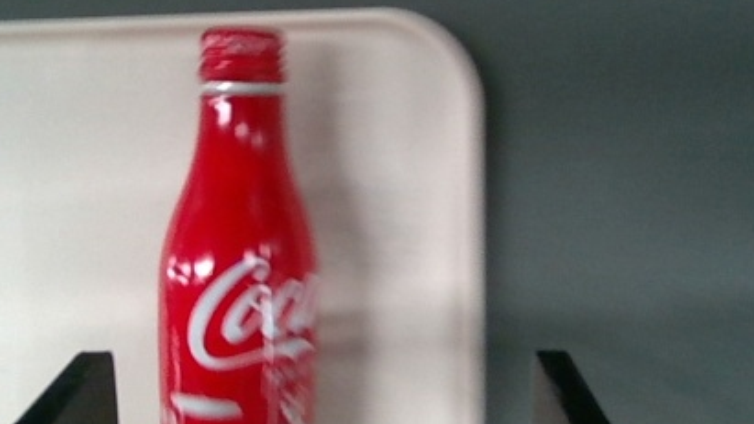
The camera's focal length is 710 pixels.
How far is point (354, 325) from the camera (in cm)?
26.4
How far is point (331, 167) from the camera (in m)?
0.266
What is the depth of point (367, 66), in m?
0.264
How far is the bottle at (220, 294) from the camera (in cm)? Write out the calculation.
True span ≈ 5.2 cm
Edges: (158, 294), (316, 294)
Span in pixels = 316 - 158 = 158 px
Distance = focal length * true span / span in pixels = 710 * 5.2 / 158 = 23.4 cm
